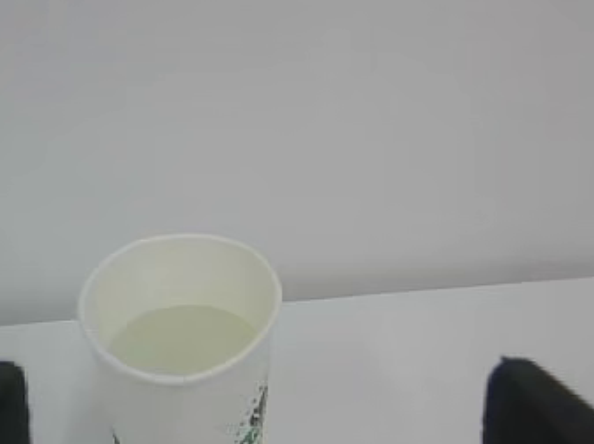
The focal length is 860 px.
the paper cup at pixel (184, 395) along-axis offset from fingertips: 158 mm
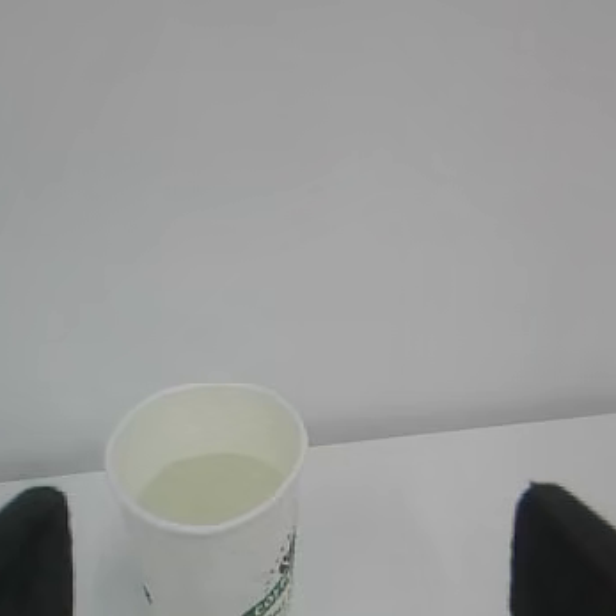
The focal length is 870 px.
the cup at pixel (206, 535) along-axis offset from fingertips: 156 mm
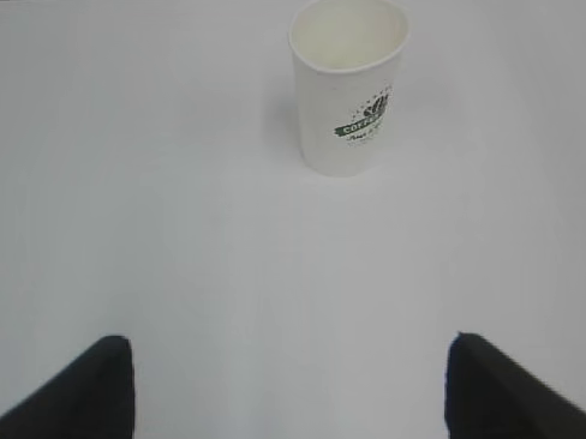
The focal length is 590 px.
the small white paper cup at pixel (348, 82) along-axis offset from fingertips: 285 mm
